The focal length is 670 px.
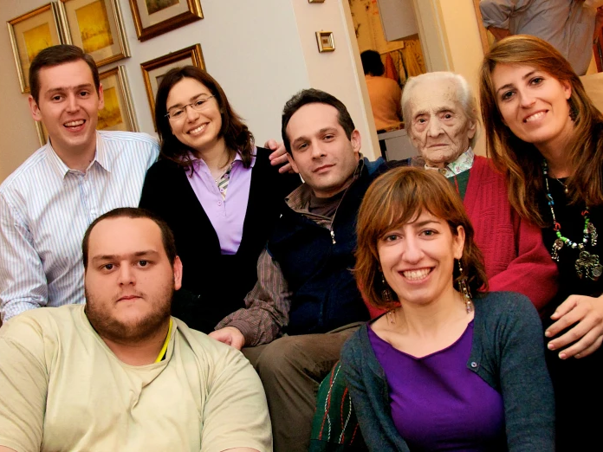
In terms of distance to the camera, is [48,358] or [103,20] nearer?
[48,358]

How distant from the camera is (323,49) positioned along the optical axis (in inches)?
138

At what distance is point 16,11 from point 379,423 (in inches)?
160

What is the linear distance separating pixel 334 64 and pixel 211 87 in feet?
3.65

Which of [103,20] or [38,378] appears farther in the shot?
[103,20]

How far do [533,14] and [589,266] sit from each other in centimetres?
220

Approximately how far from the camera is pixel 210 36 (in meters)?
3.68

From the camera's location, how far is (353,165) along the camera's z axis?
90.5 inches

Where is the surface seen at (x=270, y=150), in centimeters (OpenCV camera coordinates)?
(-13, -31, 272)

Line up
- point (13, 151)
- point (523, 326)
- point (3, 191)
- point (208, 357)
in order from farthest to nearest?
point (13, 151) > point (3, 191) > point (208, 357) > point (523, 326)

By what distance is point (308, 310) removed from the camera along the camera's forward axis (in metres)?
2.21

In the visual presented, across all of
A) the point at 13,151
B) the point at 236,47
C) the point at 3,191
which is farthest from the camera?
the point at 13,151

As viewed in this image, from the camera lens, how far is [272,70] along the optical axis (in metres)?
3.51

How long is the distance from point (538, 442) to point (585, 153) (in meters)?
0.79

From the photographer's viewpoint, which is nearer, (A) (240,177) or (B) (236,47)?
(A) (240,177)

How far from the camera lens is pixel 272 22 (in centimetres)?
345

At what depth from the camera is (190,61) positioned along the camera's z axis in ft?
12.4

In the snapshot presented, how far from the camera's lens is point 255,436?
171 cm

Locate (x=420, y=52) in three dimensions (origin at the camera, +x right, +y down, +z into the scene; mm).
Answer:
(1228, -1790, 6902)

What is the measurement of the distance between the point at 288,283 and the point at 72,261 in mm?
847

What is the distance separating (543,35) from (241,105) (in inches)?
65.2

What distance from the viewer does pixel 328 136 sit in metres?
2.29

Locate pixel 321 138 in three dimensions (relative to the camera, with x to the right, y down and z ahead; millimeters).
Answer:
(70, -301, 2289)
